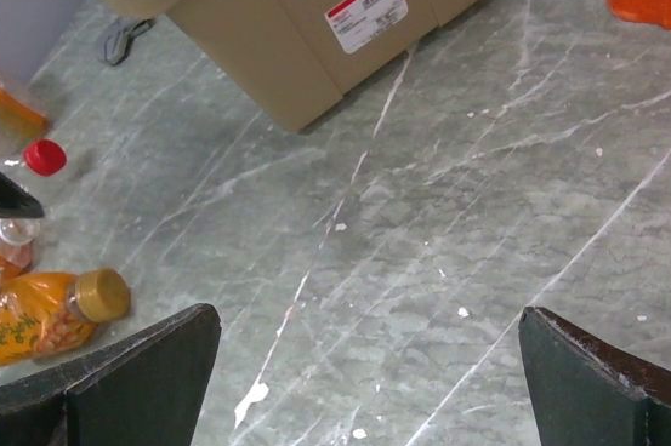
Suppose the robot wants the tall orange bottle @ (30, 318) dead centre in its view. Should it rotate the camera left or right? left
Ignoring the half of the frame that the tall orange bottle @ (30, 318) is in, which half remains to look at, right or left? right
